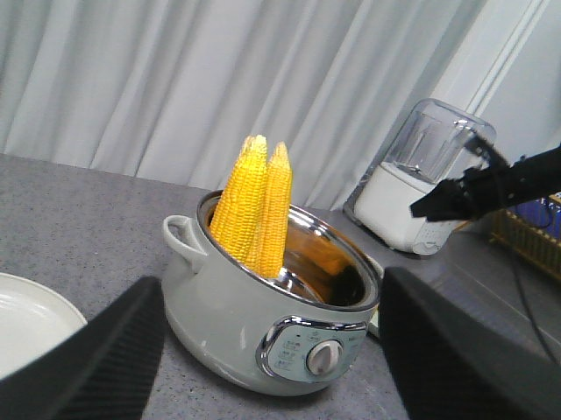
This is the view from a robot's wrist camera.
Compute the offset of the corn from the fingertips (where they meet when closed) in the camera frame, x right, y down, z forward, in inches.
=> [-1.3, -0.5, 13.5]
